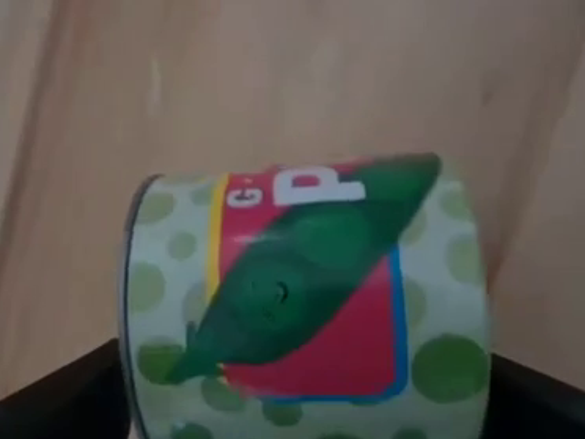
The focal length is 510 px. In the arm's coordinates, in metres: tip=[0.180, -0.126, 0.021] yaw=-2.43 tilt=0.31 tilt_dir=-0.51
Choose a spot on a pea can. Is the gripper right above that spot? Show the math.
Pea can: at (307, 313)
Spot straight below the gripper: (298, 368)
Offset right in the picture ≈ 0.002 m
Offset up in the picture ≈ 0.016 m
Picture right, in the arm's axes = (cos(yaw), sin(yaw)) = (cos(-2.43), sin(-2.43)) = (-0.757, -0.653)
Picture up, in the arm's axes = (-sin(yaw), cos(yaw)) = (0.653, -0.757)
Move = offset right × picture right + offset up × picture up = 0.002 × (-0.757, -0.653) + 0.016 × (0.653, -0.757) = (0.009, -0.013) m
Target = tip + move = (0.180, -0.126) + (0.009, -0.013) = (0.189, -0.139) m
Distance to move = √(0.009² + (-0.013)²) = 0.016 m
Lined up (within 0.02 m)? 0.016 < 0.02, so yes
